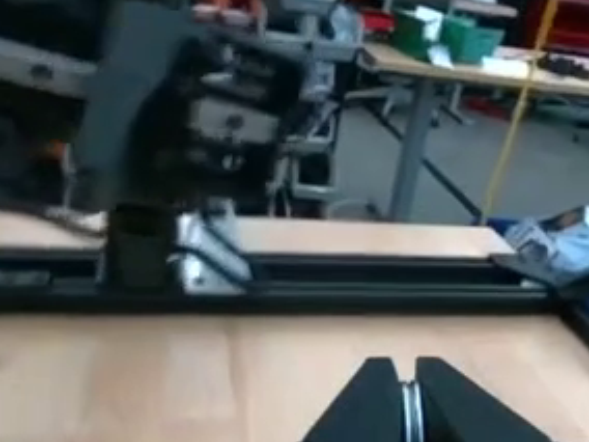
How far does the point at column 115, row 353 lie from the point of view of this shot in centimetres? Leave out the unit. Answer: 46.2
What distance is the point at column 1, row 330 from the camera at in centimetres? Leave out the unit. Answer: 47.2
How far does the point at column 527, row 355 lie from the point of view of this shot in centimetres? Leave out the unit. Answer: 51.8
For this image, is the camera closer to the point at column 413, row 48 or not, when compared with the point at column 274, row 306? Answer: No
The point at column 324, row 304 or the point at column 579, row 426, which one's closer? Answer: point at column 579, row 426
